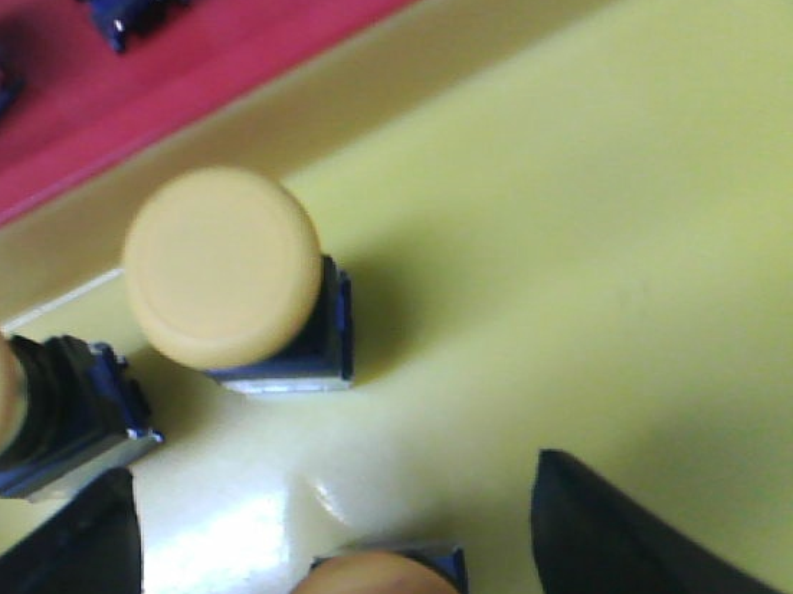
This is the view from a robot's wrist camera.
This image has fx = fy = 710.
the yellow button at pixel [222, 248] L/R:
left
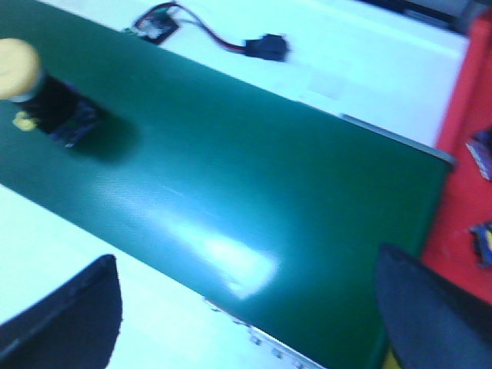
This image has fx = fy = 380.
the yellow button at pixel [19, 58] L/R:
left
